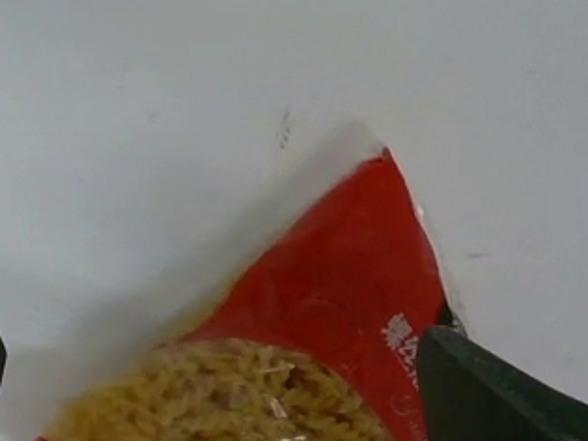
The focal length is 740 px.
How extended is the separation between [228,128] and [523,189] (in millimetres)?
158

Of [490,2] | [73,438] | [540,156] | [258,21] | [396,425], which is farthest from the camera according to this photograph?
[540,156]

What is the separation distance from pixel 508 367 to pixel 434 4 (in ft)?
0.833

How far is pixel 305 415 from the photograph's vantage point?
0.268 meters

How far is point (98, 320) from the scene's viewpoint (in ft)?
0.953

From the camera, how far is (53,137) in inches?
10.82

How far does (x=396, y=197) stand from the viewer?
0.307 m

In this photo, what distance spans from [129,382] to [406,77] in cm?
18.1

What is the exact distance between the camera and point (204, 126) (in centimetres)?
30.0

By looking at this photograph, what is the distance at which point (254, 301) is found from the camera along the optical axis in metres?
0.285

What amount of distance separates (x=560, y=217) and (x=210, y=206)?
0.621 ft

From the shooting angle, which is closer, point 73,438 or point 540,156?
point 73,438

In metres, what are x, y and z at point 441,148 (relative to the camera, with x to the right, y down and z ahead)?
(0.068, -0.033, 0.350)

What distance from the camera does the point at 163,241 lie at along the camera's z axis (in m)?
0.298

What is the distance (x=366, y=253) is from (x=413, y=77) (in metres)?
0.094

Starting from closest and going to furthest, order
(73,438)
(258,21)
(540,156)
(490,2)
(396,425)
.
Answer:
(73,438) → (396,425) → (258,21) → (490,2) → (540,156)

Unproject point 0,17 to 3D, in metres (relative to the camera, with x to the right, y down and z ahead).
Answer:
(-0.107, -0.074, 0.262)

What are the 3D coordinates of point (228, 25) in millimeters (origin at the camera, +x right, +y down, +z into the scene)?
(-27, -79, 299)

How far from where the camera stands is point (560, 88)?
375 mm

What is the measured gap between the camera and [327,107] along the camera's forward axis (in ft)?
1.057

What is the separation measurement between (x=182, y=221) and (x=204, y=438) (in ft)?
0.292

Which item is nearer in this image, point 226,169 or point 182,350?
point 182,350
